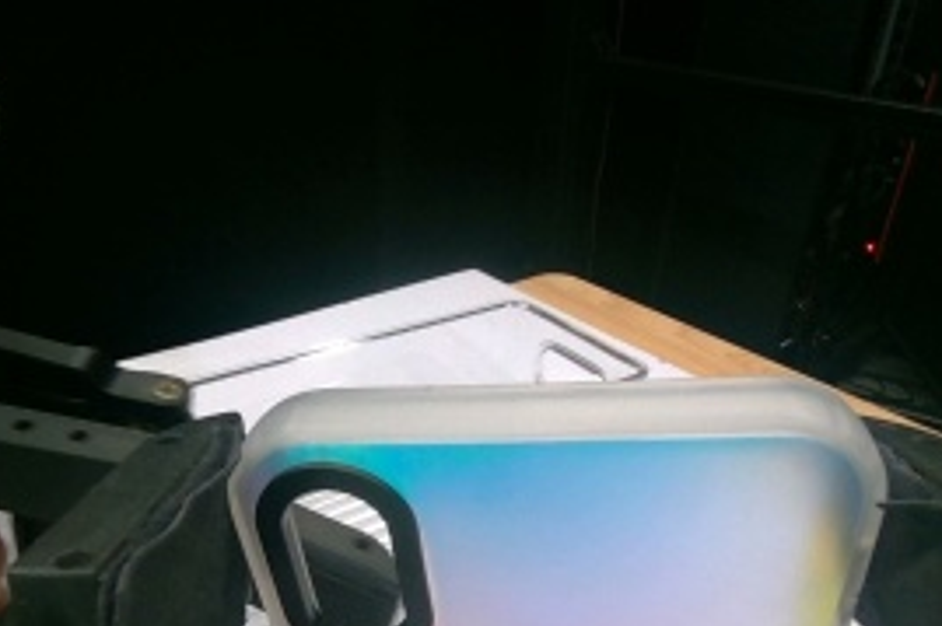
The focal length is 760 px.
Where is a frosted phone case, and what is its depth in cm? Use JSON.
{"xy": [632, 522], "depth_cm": 7.8}
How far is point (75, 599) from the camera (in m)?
0.06
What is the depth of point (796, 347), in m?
1.65
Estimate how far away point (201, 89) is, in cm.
95.1
